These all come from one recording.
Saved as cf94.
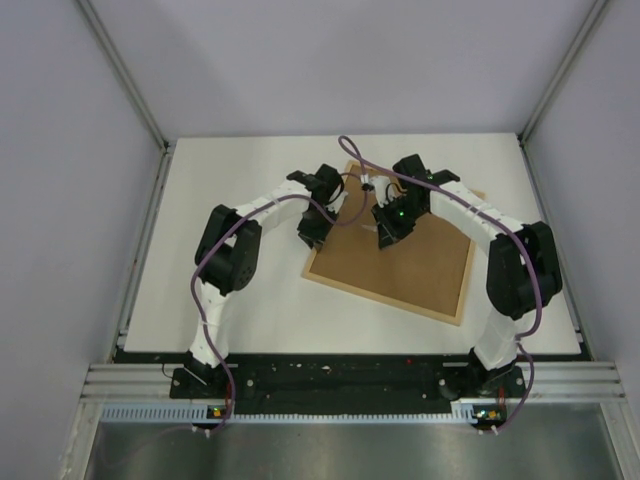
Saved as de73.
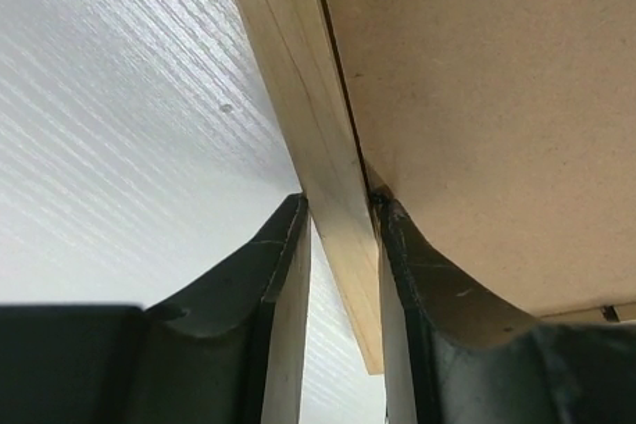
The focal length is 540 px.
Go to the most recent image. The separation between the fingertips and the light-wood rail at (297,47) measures 6 centimetres.
